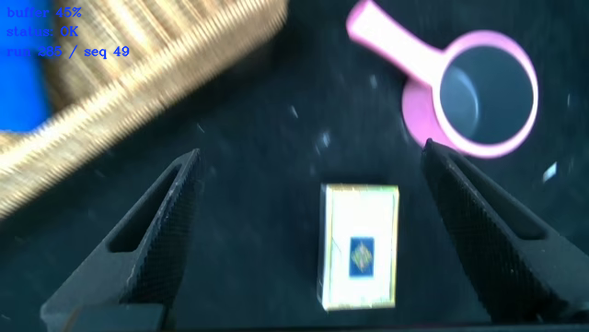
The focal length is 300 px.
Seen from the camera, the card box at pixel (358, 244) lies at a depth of 23.4 centimeters.
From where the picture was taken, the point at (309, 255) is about 24.5 centimeters away.
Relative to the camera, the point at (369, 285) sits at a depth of 23.5 centimeters.
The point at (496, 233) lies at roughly 7.7 centimeters from the camera.
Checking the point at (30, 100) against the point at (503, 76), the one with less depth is the point at (30, 100).
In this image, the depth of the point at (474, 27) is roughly 27.2 centimeters.
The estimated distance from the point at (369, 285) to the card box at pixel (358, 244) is 3.4 centimeters.
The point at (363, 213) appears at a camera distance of 23.5 centimeters.
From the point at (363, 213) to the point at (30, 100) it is 23.7 centimeters.
